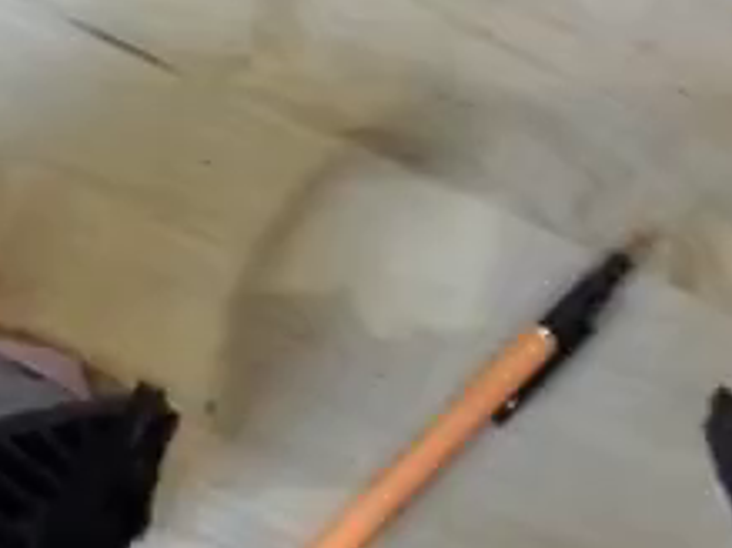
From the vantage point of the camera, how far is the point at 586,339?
0.377 metres

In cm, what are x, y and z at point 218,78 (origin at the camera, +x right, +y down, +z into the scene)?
(-4.4, -6.0, 37.7)

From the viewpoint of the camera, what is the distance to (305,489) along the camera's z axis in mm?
388

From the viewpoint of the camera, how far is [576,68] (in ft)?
1.233

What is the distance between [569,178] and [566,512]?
0.107 meters

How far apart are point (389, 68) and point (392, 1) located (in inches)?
0.79

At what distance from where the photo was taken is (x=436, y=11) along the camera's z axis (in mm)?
374

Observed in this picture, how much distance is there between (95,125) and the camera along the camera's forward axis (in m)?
0.378

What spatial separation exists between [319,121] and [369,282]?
52 mm

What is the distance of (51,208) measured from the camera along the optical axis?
0.381 metres

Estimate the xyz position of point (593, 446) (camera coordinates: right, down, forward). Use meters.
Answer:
(0.073, 0.055, 0.386)

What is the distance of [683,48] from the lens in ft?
1.230

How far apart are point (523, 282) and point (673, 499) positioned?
0.281 ft

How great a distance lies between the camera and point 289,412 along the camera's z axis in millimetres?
386

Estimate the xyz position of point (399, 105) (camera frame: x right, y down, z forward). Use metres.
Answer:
(0.011, -0.052, 0.377)

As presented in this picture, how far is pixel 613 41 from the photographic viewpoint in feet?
1.230

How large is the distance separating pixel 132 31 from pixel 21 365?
0.346 ft
